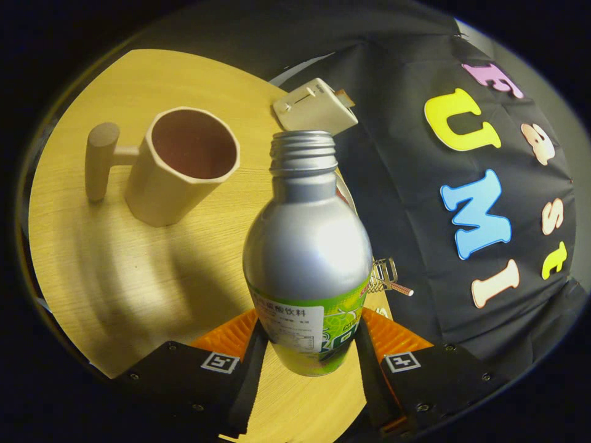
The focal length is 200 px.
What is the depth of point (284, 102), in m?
0.44
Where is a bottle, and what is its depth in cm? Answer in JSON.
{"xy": [307, 250], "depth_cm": 7.4}
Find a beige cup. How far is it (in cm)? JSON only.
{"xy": [184, 159], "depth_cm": 18.0}
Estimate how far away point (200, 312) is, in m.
0.18
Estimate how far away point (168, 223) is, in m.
0.19
